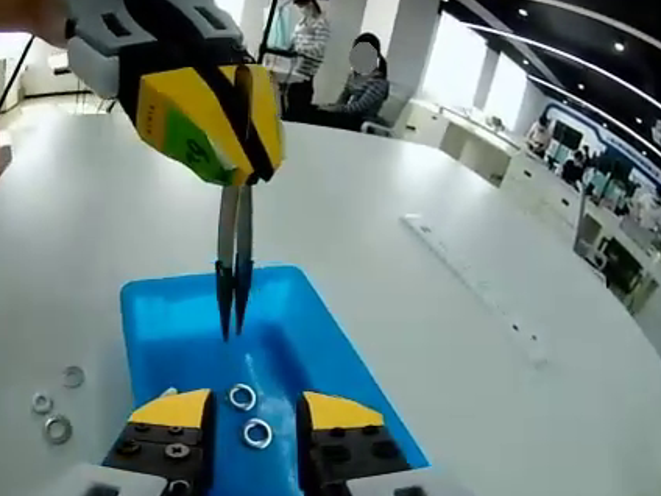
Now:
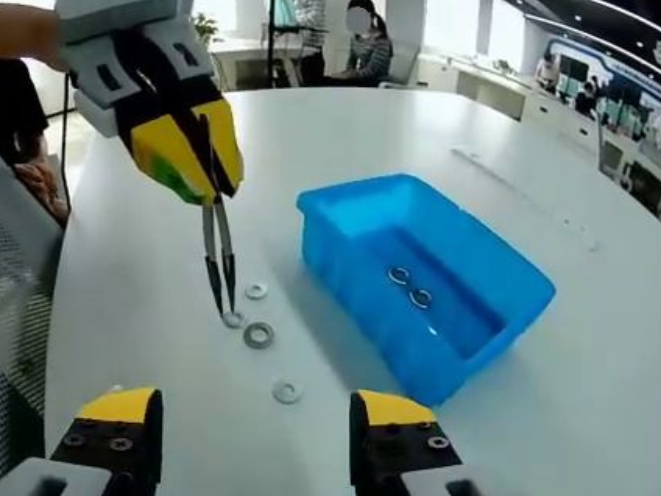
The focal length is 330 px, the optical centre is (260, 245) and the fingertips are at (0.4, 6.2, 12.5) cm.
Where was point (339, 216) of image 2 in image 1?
[173, 314]
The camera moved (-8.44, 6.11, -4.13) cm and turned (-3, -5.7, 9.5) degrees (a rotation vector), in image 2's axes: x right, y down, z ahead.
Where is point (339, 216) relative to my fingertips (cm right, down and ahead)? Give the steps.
Same point in image 1: (173, 314)
Lens distortion: small
With the camera's turn undone = (173, 314) rotated by (3, 5.7, -9.5) degrees = (219, 305)
Shift in x = 219 − 339 = -120 px
Pixels from centre = 219 − 260 = -41 px
Depth = (focal length × move right − pixels from centre × move ahead) ÷ shift = (330 × (-8.44) − (-41) × (-4.13)) ÷ (-120) = (-2785.2 − 169.33) ÷ (-120) = -2954.53 ÷ (-120) = 24.6 cm
Right of the camera ≈ 6.0 cm
Down from the camera ≈ -2.3 cm
From the fingertips = (right, down, depth) − fingertips = (6.0, -2.3, 24.6) − (0.4, 6.2, 12.5) = (5.6, -8.5, 12.1) cm
Between the fingers? no
